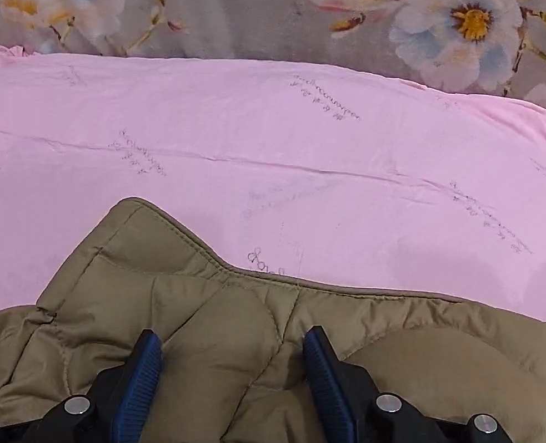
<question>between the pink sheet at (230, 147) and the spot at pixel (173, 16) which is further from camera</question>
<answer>The spot at pixel (173, 16)</answer>
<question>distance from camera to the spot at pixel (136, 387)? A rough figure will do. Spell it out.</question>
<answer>Eight centimetres</answer>
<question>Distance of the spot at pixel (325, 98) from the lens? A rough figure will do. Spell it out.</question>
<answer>Thirty-nine centimetres</answer>
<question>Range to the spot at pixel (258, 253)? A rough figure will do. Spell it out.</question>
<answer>Twenty-four centimetres</answer>
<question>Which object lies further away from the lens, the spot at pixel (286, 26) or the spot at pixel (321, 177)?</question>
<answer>The spot at pixel (286, 26)</answer>
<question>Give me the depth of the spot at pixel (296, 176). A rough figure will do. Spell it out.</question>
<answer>Thirty centimetres</answer>
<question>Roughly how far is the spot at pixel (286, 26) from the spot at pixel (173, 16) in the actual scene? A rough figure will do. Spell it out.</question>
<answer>Seventeen centimetres</answer>
